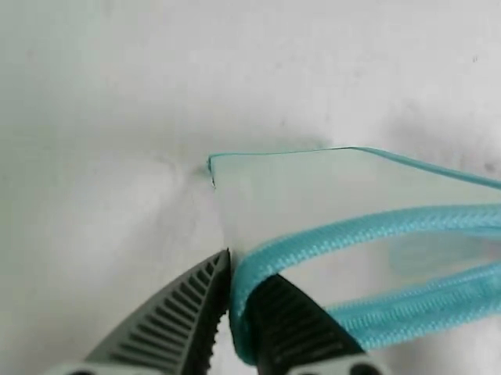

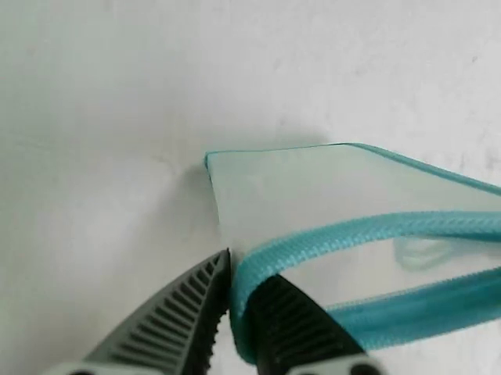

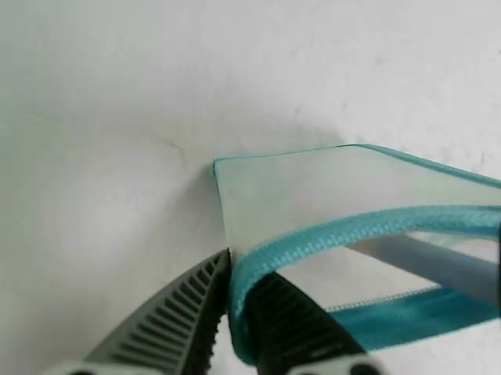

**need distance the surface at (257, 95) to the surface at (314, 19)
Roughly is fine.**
9 centimetres.

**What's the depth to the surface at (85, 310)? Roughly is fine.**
29 centimetres.

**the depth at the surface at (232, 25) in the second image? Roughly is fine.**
32 centimetres.

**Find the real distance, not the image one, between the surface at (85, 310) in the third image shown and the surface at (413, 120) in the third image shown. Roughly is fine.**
32 centimetres.

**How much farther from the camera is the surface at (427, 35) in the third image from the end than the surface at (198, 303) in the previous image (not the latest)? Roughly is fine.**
22 centimetres.

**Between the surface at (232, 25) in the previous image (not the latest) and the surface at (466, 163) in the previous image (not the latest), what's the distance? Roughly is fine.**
24 centimetres.

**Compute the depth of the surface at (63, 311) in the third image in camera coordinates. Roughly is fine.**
29 centimetres.

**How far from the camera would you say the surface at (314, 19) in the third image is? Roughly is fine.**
31 centimetres.

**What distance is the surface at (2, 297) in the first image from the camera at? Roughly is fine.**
30 centimetres.

